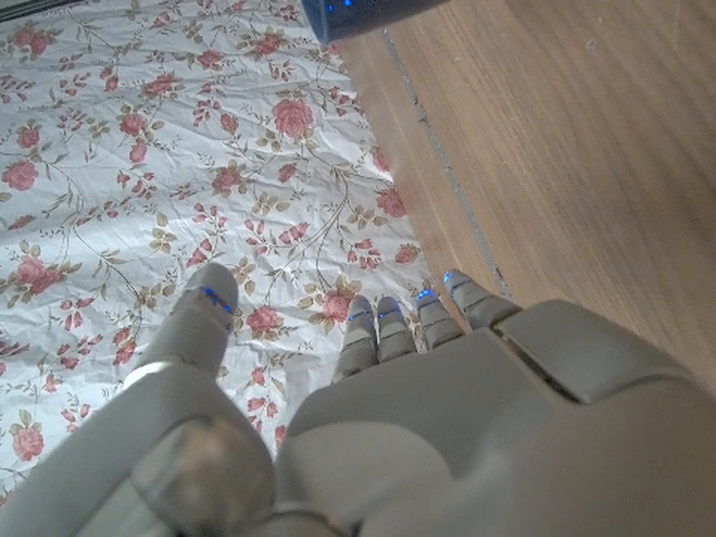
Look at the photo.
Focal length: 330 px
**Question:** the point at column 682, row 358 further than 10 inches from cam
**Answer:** no

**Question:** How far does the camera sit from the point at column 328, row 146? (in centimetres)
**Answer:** 68.4 centimetres

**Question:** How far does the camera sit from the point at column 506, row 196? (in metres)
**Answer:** 0.242 metres

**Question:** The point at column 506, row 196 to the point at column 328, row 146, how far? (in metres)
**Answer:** 0.504 metres

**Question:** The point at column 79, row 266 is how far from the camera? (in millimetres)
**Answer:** 660 millimetres

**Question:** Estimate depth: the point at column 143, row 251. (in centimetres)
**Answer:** 65.3 centimetres

